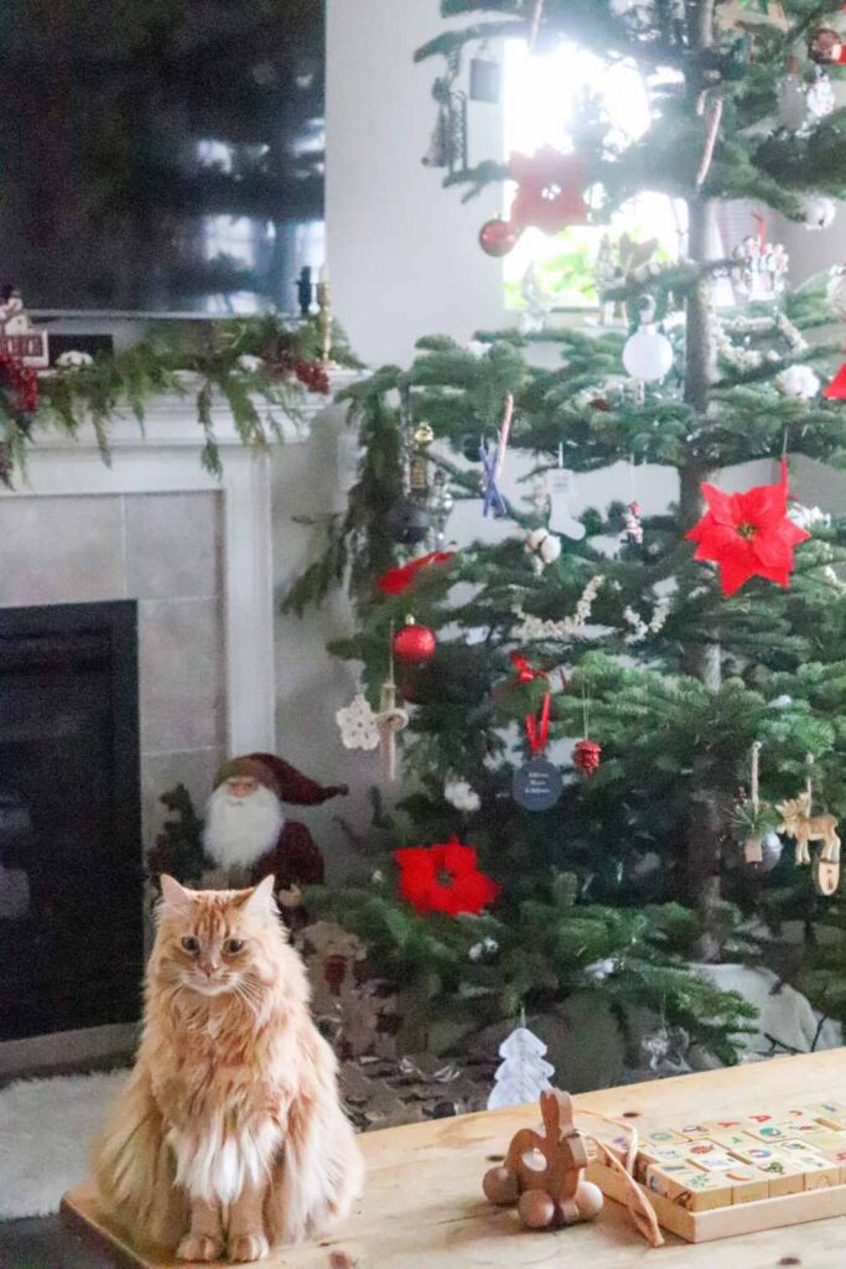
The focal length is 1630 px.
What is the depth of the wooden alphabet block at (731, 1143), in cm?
160.7
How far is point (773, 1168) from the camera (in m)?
1.532
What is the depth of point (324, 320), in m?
2.969
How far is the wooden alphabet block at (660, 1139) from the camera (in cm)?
162.2
